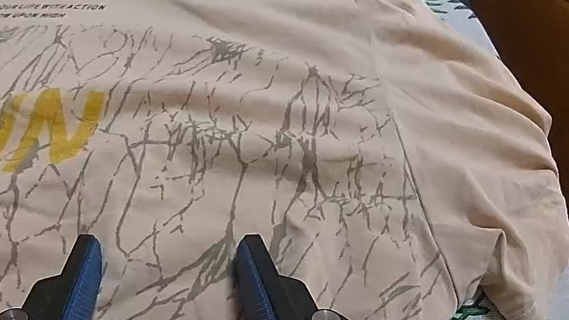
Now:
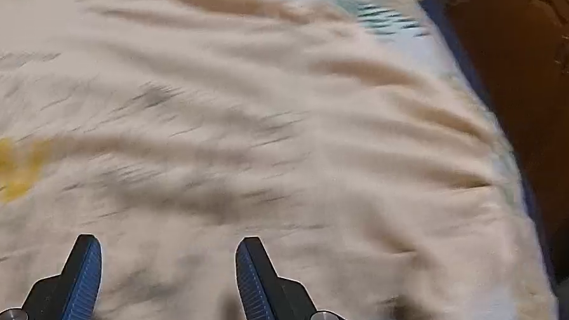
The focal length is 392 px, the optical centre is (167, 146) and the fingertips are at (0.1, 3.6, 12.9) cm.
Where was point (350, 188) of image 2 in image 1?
[433, 160]
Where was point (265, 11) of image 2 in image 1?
out of view
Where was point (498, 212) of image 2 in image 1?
[559, 196]
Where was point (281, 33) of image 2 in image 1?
out of view
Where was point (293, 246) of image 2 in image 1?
[382, 217]
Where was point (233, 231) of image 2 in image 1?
[313, 200]
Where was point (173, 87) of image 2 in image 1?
[238, 44]
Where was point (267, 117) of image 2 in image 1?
[342, 80]
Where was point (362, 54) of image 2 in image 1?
[432, 27]
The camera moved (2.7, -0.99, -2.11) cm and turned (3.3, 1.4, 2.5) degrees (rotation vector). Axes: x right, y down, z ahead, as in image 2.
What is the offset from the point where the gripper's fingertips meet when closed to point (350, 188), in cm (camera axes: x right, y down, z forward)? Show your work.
In image 1: (433, 160)
Lens distortion: too large to triangulate
Depth by eye ~ 15.9 cm
Right of the camera ~ 8.1 cm
Down from the camera ~ 1.9 cm
From the fingertips = (right, down, depth) - fingertips = (8.1, 1.9, 15.9) - (0.1, 3.6, 12.9) = (8.0, -1.7, 3.0) cm
Would the fingertips close on that exact spot? no
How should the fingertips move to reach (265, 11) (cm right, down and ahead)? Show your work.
In image 1: out of view, so can't triangulate
Depth by eye ~ 26.2 cm
Right of the camera ~ 7.0 cm
Down from the camera ~ -9.6 cm
From the fingertips = (right, down, depth) - fingertips = (7.0, -9.6, 26.2) - (0.1, 3.6, 12.9) = (6.9, -13.2, 13.3) cm
Would the fingertips close on that exact spot? no
